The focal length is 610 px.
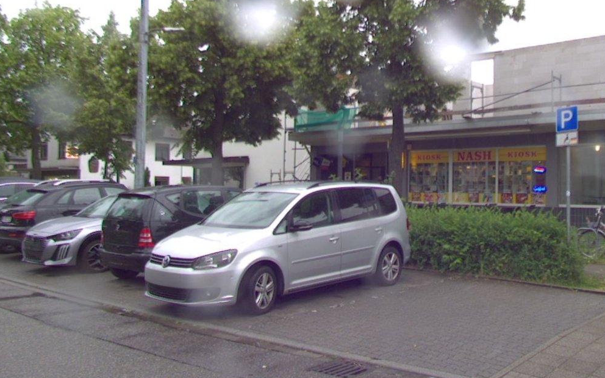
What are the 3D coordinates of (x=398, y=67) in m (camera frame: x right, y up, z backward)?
(2.83, 3.46, -17.63)

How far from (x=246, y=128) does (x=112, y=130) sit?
27.5ft

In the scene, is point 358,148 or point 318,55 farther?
point 358,148

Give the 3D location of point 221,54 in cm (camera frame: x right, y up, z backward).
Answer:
(-298, 488, -2308)

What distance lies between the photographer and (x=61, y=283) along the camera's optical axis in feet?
35.7

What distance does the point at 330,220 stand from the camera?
360 inches

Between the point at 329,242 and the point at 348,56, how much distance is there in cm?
838

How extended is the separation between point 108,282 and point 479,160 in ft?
51.4

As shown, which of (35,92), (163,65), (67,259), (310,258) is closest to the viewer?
(310,258)

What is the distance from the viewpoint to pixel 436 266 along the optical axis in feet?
35.7

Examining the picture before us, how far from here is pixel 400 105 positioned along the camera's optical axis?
16571mm

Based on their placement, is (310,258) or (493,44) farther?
(493,44)

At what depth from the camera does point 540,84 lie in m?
20.2

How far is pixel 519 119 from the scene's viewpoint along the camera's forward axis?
19.5 m

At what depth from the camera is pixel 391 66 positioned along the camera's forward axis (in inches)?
698

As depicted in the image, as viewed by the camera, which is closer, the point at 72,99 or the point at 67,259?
the point at 67,259

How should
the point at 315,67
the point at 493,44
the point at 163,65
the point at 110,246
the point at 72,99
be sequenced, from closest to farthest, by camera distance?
the point at 110,246 < the point at 315,67 < the point at 493,44 < the point at 163,65 < the point at 72,99

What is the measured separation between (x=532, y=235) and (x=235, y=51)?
555 inches

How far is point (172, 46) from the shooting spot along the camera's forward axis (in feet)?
68.2

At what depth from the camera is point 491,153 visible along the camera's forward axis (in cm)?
2205

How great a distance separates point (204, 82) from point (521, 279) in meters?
14.7

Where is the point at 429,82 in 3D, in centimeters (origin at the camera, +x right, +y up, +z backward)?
(346, 283, -1618)

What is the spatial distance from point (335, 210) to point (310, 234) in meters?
0.68
